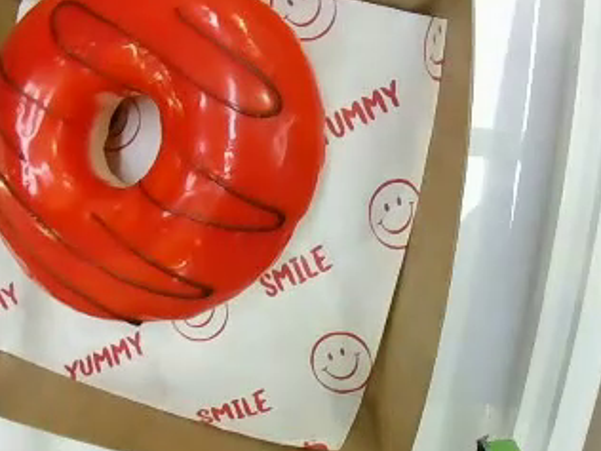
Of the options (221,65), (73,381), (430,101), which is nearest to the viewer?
(221,65)

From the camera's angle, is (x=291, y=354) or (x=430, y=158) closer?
(x=430, y=158)

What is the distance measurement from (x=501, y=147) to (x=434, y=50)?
0.030 metres

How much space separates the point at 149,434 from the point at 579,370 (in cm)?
11.4

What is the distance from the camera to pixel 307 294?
0.189m

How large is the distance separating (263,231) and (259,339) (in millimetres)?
47

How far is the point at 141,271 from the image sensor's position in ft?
0.516

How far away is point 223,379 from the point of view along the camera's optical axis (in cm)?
19.7

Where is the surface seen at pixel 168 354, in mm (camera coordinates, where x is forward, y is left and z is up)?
(200, 39, -38)

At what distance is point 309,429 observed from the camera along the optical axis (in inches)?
7.11

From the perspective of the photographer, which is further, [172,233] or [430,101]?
[430,101]

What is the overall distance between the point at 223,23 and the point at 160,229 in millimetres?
49

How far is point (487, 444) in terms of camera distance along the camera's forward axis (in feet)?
0.425

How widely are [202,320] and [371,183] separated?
6.3 cm

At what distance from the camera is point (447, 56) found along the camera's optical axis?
0.161 metres

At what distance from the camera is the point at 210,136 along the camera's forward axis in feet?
0.495

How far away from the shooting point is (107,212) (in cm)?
15.7

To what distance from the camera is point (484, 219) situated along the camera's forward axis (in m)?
0.176

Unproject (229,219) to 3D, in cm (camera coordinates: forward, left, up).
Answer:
(15.4, 1.6, 0.1)

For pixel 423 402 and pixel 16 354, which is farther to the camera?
pixel 16 354

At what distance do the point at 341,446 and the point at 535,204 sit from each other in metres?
0.081

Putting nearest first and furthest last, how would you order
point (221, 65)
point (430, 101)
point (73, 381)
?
point (221, 65) → point (430, 101) → point (73, 381)

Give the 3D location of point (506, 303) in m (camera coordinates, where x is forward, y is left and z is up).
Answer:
(0.175, -0.054, -0.020)
